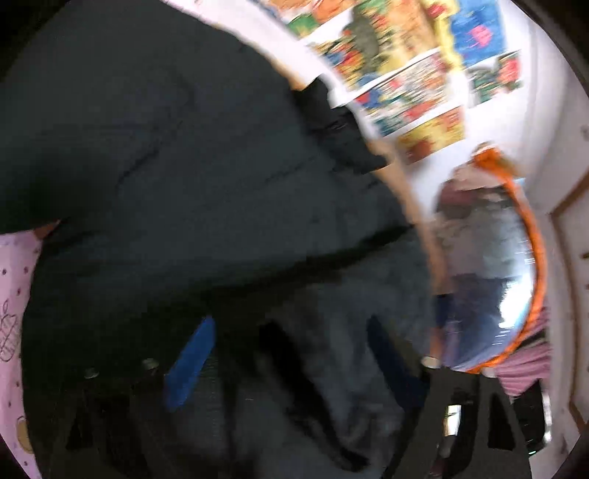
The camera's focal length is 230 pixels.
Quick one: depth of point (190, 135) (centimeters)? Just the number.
14.4
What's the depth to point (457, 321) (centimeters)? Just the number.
43.6
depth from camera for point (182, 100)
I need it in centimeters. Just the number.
12.9
